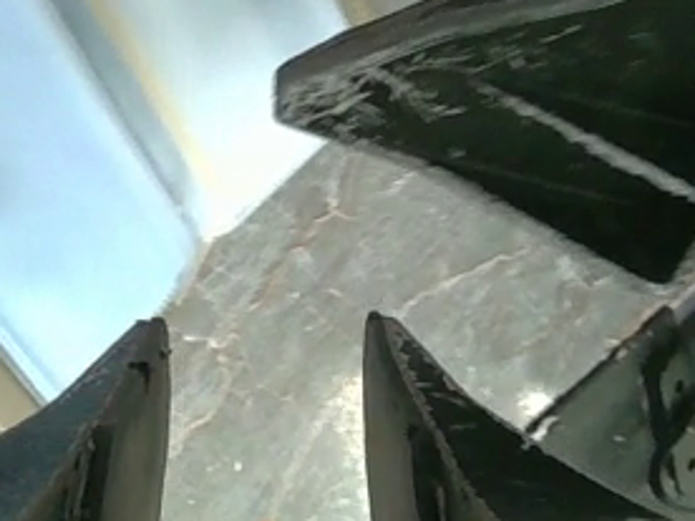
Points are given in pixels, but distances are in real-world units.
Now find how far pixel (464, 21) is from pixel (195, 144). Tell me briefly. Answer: It comes to 9.7 centimeters.
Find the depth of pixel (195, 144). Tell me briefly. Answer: That's 23.6 centimeters.
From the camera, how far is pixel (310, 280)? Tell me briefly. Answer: Looks like 28.3 centimeters.
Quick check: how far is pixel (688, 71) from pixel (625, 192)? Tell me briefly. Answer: Close to 2.7 centimeters.
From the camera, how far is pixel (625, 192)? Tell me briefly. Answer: About 17.8 centimeters.
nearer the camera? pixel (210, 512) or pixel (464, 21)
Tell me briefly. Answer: Pixel (464, 21), it seems.
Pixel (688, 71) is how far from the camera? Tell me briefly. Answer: About 15.8 centimeters.
